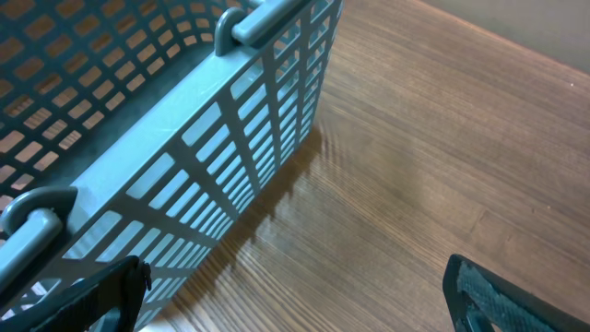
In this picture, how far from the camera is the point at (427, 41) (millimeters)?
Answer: 484
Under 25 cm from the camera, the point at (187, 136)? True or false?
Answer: true
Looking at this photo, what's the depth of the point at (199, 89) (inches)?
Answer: 5
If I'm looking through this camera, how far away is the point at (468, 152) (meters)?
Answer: 0.40
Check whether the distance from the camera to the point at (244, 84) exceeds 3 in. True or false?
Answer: true
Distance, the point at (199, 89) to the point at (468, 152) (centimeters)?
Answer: 39
